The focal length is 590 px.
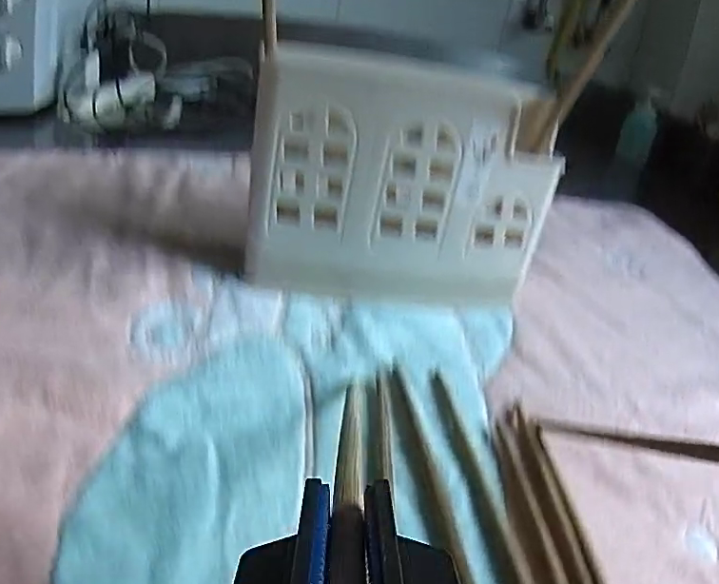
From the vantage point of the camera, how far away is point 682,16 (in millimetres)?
972

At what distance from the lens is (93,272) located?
34.6 cm

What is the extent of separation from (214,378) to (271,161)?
127 mm

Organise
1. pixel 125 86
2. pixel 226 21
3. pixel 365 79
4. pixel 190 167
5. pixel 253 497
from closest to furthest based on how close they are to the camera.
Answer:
pixel 253 497
pixel 365 79
pixel 190 167
pixel 125 86
pixel 226 21

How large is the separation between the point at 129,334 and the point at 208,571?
15.0 cm

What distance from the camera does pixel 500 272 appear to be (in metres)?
0.384

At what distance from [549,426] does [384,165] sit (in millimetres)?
171

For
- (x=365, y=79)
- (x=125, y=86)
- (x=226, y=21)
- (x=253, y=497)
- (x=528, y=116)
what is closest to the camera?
(x=253, y=497)

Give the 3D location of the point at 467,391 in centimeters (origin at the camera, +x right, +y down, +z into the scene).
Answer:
(5.9, 5.3, 31.2)

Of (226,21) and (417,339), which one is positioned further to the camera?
(226,21)

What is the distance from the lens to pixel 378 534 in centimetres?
9.8

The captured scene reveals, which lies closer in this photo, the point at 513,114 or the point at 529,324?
the point at 513,114

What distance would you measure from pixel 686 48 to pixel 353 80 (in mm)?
1019

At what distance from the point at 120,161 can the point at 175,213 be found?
0.458ft

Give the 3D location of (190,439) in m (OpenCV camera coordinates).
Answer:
(-0.075, 0.064, 0.246)

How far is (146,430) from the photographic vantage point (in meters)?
0.245

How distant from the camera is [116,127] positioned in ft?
2.180

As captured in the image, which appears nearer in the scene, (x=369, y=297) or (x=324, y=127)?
(x=324, y=127)

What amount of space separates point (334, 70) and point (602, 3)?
1015 millimetres

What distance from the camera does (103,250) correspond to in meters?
0.372

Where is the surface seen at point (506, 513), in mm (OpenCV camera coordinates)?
(66, 97, 242)

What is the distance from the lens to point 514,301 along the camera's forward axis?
0.406m

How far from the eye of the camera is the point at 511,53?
110.2 cm
